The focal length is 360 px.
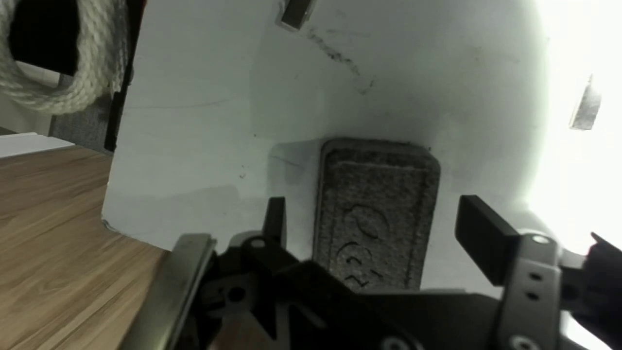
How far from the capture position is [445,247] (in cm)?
18.5

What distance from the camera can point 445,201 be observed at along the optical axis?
0.18 m

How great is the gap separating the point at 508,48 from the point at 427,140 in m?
0.05

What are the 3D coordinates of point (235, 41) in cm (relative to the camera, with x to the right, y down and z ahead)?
(-3.6, -6.5, 17.3)

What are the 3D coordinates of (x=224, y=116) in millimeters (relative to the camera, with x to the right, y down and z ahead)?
(-44, -30, 181)

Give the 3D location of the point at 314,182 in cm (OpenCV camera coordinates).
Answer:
(0.2, 0.4, 18.4)

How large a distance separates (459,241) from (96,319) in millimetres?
516

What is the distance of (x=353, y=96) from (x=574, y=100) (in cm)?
10.2

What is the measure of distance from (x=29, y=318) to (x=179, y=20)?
482 mm

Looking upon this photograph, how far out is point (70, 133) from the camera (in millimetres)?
1135

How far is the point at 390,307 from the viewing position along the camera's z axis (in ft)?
0.29

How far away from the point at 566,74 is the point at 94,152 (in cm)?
123.1

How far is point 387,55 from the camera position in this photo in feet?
0.55

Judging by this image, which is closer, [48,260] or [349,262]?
[349,262]

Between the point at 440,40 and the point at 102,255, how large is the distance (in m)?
0.66

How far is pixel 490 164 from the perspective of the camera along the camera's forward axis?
17.5 centimetres

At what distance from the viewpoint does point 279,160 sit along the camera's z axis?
0.18m

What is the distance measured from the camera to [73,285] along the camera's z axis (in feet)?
1.77

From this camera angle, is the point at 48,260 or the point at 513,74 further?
the point at 48,260

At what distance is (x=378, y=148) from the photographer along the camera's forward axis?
0.16m
